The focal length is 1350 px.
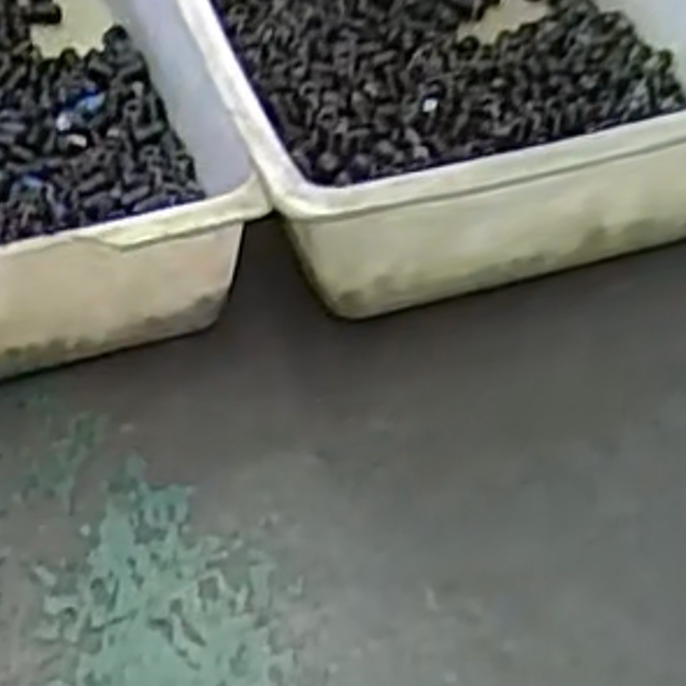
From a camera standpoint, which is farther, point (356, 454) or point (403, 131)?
point (403, 131)

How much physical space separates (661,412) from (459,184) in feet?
0.246

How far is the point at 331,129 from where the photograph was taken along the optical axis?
0.353m

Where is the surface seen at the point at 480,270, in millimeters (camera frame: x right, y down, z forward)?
(33, -17, 332)

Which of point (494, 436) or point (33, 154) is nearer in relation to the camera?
point (494, 436)

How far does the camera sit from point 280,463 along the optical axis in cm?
31.4

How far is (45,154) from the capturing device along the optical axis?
1.226 feet

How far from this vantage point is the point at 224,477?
0.312m

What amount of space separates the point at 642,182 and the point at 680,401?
5.1 centimetres

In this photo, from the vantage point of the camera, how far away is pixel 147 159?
36.2 cm

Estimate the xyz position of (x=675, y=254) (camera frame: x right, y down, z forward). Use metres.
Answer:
(0.082, -0.022, 0.349)

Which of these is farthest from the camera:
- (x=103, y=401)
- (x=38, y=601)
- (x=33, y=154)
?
(x=33, y=154)

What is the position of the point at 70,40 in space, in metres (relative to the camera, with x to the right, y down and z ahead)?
(-0.082, -0.091, 0.407)

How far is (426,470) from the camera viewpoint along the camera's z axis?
31.3 cm

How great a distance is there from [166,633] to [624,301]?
0.465 feet

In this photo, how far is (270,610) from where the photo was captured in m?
0.290

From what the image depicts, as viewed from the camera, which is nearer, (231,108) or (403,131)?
(231,108)

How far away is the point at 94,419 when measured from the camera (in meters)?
0.325

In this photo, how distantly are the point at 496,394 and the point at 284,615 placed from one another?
77 millimetres

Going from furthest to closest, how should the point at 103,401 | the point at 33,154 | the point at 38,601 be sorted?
the point at 33,154 → the point at 103,401 → the point at 38,601

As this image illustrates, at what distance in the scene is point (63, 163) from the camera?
36.9 cm

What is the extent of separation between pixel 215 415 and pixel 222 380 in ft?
0.036

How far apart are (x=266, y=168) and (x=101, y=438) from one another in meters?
0.077
